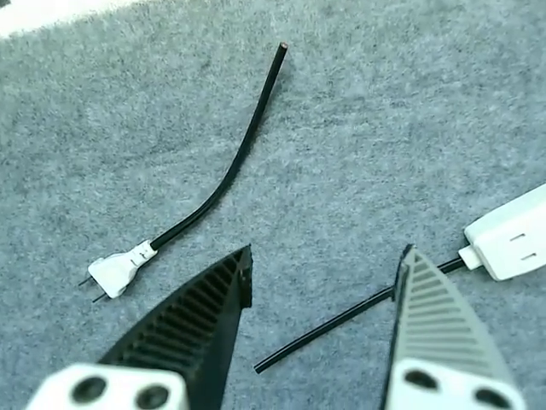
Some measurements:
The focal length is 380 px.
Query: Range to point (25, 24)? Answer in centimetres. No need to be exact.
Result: About 20cm.
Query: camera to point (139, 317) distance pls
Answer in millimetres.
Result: The depth is 240mm.
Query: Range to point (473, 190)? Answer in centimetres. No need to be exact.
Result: It's about 20cm away.
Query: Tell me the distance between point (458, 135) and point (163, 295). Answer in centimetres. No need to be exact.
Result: It's about 19cm.
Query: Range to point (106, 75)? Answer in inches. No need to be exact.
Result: Around 8in.
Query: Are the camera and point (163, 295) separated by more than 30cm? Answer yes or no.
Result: No
